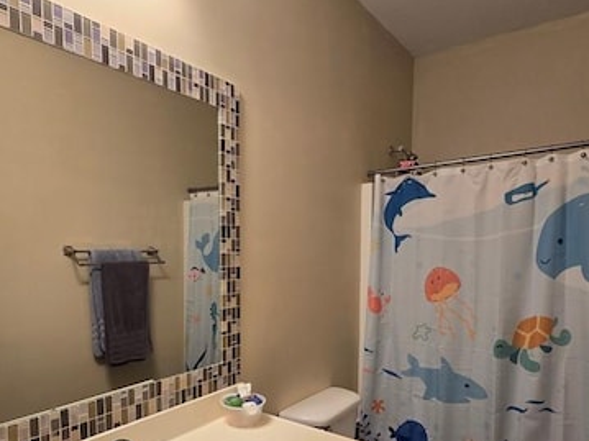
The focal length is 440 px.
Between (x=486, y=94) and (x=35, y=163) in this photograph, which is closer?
(x=35, y=163)

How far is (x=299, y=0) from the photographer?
1.97 meters

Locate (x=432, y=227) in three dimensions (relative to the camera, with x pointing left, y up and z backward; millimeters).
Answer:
(-670, -47, -2189)

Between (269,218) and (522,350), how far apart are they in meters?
1.25

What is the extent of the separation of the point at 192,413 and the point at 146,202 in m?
0.68

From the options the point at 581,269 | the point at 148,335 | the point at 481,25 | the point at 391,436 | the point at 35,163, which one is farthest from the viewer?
the point at 481,25

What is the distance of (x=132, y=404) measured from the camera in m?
1.14

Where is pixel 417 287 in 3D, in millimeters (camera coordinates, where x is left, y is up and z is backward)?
(-612, -348, -2188)

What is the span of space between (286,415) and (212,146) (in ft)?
3.56

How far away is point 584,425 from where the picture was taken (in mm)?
1748

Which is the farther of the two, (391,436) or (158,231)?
(391,436)

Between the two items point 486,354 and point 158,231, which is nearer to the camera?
point 158,231

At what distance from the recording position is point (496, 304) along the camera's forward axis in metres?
1.98

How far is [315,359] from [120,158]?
1.25m

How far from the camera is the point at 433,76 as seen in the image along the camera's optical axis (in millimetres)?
2946

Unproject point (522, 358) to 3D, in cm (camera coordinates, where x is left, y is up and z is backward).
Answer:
(-100, -61, -190)

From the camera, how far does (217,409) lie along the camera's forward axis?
1.41m

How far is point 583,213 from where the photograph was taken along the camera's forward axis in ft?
6.05

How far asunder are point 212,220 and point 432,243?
1198 mm

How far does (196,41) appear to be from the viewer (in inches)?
57.9

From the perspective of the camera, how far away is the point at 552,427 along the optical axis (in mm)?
1812

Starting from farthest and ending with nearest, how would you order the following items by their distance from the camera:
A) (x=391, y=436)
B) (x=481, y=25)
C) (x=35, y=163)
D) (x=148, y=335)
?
(x=481, y=25) → (x=391, y=436) → (x=148, y=335) → (x=35, y=163)

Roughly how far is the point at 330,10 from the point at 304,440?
6.10 ft
